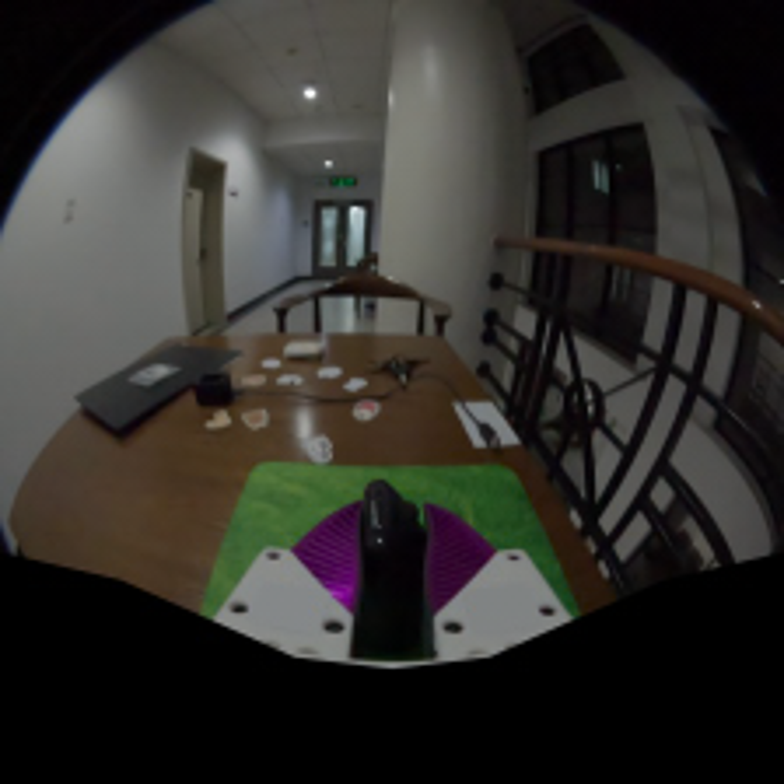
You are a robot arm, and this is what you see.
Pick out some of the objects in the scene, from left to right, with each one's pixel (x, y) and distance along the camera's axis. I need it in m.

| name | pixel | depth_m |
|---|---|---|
| sticker | [152, 372] | 0.418 |
| small black box | [211, 390] | 0.365 |
| sticker | [218, 418] | 0.345 |
| sticker | [257, 418] | 0.353 |
| green mat | [281, 502] | 0.238 |
| sticker | [320, 449] | 0.310 |
| sticker | [362, 411] | 0.385 |
| wooden chair | [369, 285] | 1.226 |
| white paper card | [484, 411] | 0.403 |

